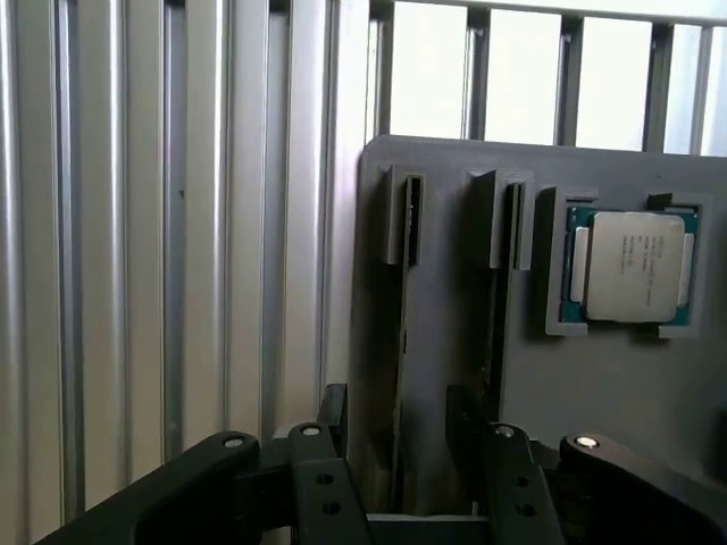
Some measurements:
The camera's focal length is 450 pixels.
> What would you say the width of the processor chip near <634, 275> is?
It's about 39 mm across.
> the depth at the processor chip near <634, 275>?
I'd estimate 172 mm.
